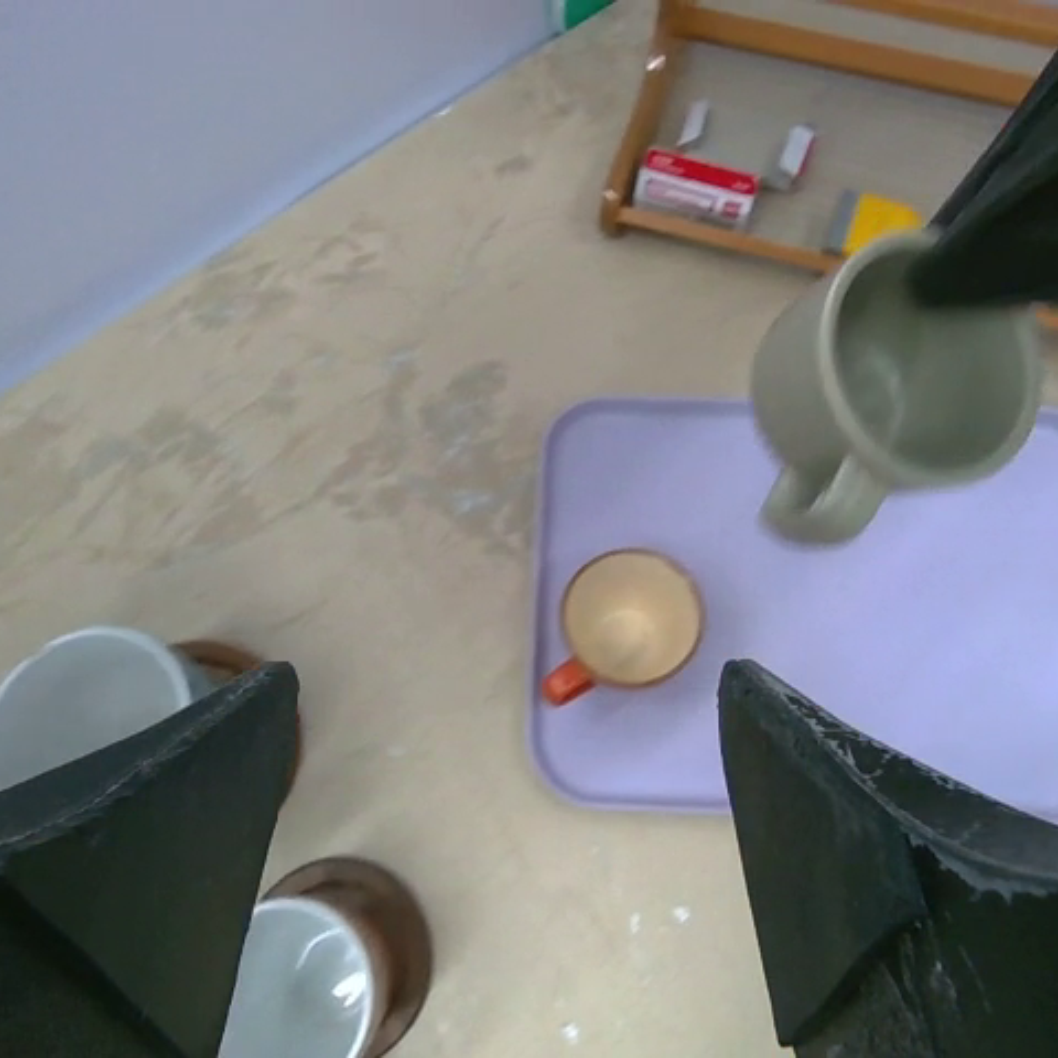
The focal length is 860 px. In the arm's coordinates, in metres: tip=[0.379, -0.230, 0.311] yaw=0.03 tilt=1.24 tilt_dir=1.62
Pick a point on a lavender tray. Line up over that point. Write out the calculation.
Lavender tray: pixel (970, 633)
Where the gripper would land: (560, 826)
Gap right in the picture ≈ 0.212 m
Gap up in the picture ≈ 0.092 m
Picture right, in the arm's axes = (cos(yaw), sin(yaw)) = (cos(0.03), sin(0.03)) = (1.000, 0.030)
Picture up, in the arm's axes = (-sin(yaw), cos(yaw)) = (-0.030, 1.000)
Move = gap right × picture right + gap up × picture up = 0.212 × (1.000, 0.030) + 0.092 × (-0.030, 1.000) = (0.209, 0.098) m
Goal = tip + move = (0.379, -0.230) + (0.209, 0.098) = (0.588, -0.132) m
Length of the move = √(0.209² + 0.098²) = 0.231 m
Lined up to begin with (within 0.02 m)? 0.231 ≥ 0.02, so no
